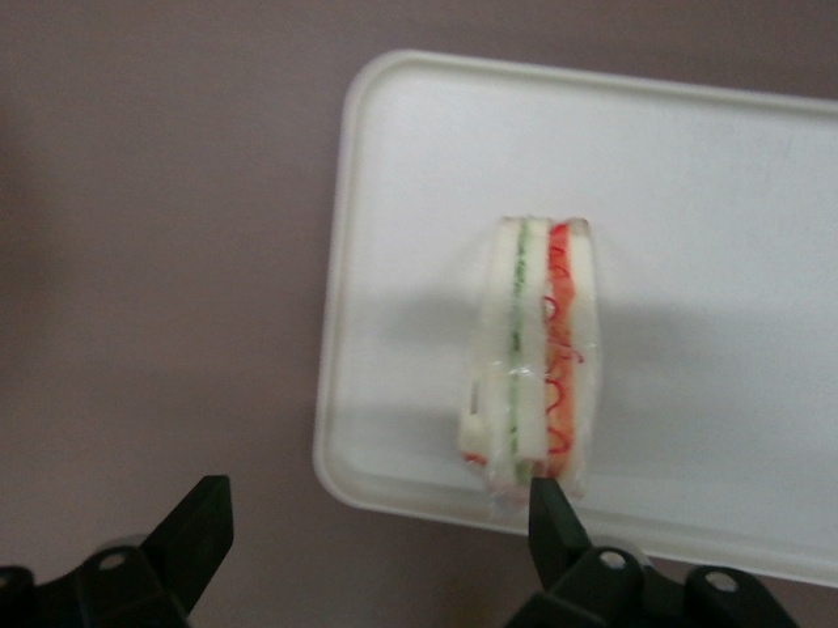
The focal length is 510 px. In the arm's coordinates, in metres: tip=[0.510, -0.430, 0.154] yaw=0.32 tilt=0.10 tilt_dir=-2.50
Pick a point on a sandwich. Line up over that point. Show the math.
Sandwich: at (540, 360)
Going straight down, the gripper lands at: (425, 358)
Gap right in the picture ≈ 0.058 m
Gap up in the picture ≈ 0.022 m
Picture right, in the arm's axes = (cos(yaw), sin(yaw)) = (cos(0.32), sin(0.32)) = (0.949, 0.315)
Picture up, in the arm's axes = (-sin(yaw), cos(yaw)) = (-0.315, 0.949)
Move = gap right · picture right + gap up · picture up = 0.058 · (0.949, 0.315) + 0.022 · (-0.315, 0.949) = (0.048, 0.039) m
Goal = tip + move = (0.510, -0.430) + (0.048, 0.039) = (0.558, -0.391) m
Distance to move = √(0.048² + 0.039²) = 0.062 m
Already lined up (within 0.02 m)? 0.062 ≥ 0.02, so no
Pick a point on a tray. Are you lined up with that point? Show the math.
Tray: at (707, 196)
Going straight down, the gripper lands at: (425, 358)
Gap right in the picture ≈ 0.156 m
Gap up in the picture ≈ 0.095 m
Picture right, in the arm's axes = (cos(yaw), sin(yaw)) = (cos(0.32), sin(0.32)) = (0.949, 0.315)
Picture up, in the arm's axes = (-sin(yaw), cos(yaw)) = (-0.315, 0.949)
Move = gap right · picture right + gap up · picture up = 0.156 · (0.949, 0.315) + 0.095 · (-0.315, 0.949) = (0.118, 0.139) m
Goal = tip + move = (0.510, -0.430) + (0.118, 0.139) = (0.628, -0.291) m
Distance to move = √(0.118² + 0.139²) = 0.182 m
Lined up (within 0.02 m)? 0.182 ≥ 0.02, so no
